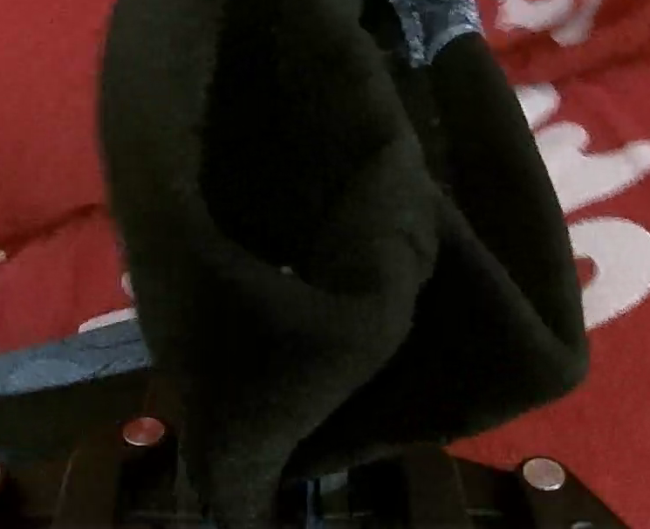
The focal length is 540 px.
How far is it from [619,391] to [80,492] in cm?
24.5

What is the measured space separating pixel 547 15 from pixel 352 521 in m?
0.297

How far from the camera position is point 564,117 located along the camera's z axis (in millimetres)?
312

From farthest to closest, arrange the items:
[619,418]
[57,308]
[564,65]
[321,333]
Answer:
1. [57,308]
2. [564,65]
3. [619,418]
4. [321,333]

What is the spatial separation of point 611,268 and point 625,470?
106mm

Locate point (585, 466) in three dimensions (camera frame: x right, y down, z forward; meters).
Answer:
(0.125, 0.098, 0.221)

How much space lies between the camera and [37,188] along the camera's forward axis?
34.0cm

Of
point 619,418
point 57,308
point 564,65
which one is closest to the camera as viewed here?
point 619,418

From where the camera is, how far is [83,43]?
0.263m

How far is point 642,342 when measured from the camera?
0.237m

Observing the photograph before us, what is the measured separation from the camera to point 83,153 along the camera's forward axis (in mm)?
316

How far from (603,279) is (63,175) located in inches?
13.47

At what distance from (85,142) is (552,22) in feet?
0.987

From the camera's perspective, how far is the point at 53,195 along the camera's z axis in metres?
0.352

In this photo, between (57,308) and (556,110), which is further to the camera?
(57,308)

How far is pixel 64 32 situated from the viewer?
0.259 metres

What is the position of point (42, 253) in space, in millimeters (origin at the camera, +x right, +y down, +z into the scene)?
(-251, -4, 432)

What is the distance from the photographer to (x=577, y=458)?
8.84 inches

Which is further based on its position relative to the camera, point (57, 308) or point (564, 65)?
point (57, 308)

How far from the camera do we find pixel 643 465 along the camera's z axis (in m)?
0.210

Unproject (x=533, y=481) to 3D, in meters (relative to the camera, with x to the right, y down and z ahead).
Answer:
(0.033, 0.034, 0.075)

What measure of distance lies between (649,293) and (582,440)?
8.3 centimetres
